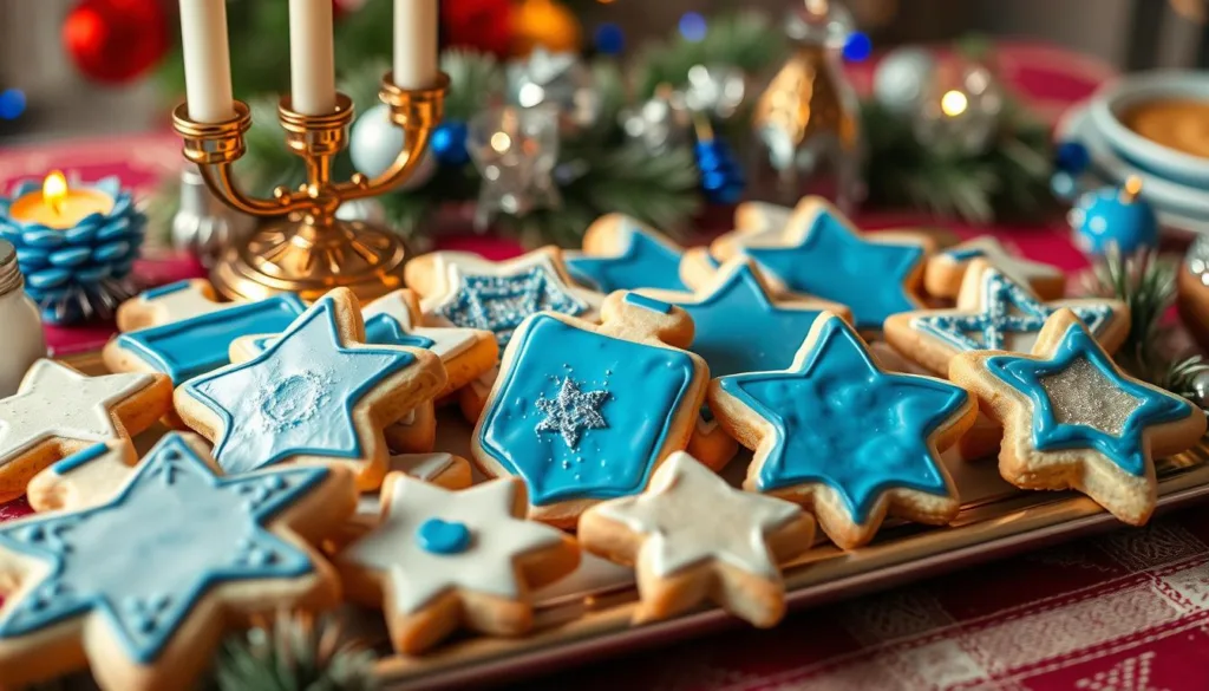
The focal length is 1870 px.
Question: To grasp the star of david cookie at pixel <311, 395>, what opening width is needed?
Answer: 7.0 centimetres.

Question: What's the overall length of the star of david cookie at pixel <311, 395>?
Answer: 10.2 centimetres.

Question: Depth to the blue christmas ornament at pixel <1113, 220>, please.
Answer: 95.5 centimetres.

